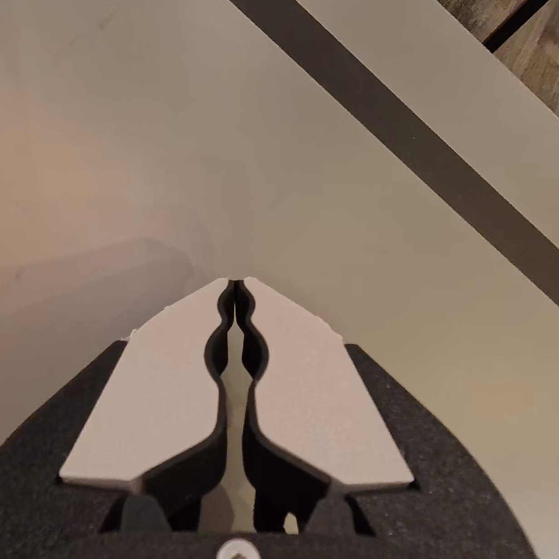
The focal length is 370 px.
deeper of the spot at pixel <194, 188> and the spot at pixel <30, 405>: the spot at pixel <194, 188>
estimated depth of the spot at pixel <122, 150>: 17.0 centimeters
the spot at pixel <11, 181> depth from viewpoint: 14.1 centimeters
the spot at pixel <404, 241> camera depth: 23.0 centimeters
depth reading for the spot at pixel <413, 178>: 25.4 centimeters
